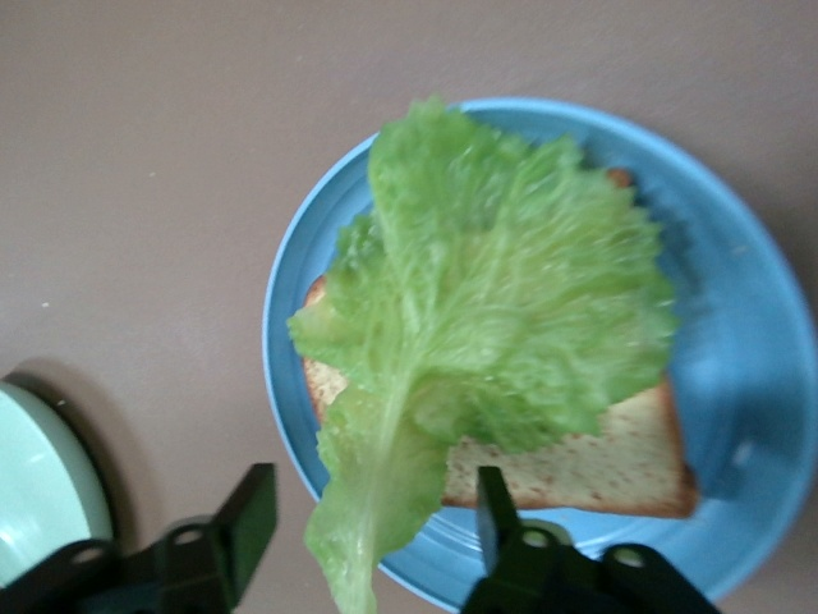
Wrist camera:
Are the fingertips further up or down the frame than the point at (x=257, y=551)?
Up.
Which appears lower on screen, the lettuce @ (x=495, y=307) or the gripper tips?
The gripper tips.
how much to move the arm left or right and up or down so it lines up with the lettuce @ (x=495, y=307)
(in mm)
36 millimeters right / 61 millimeters up.
